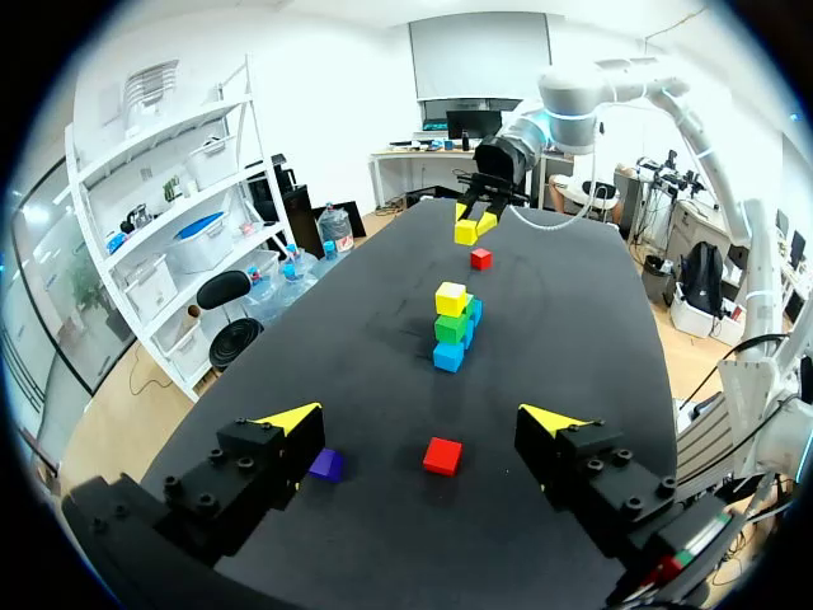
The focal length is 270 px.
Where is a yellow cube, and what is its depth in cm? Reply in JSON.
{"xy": [450, 298], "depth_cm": 31.9}
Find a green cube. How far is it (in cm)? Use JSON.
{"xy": [450, 329], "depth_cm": 32.4}
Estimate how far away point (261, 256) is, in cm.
155.7
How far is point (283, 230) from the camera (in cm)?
154.2
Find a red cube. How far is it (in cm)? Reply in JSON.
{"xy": [441, 458], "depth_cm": 22.8}
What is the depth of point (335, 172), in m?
2.386
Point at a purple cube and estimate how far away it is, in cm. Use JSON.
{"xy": [325, 467], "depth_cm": 22.6}
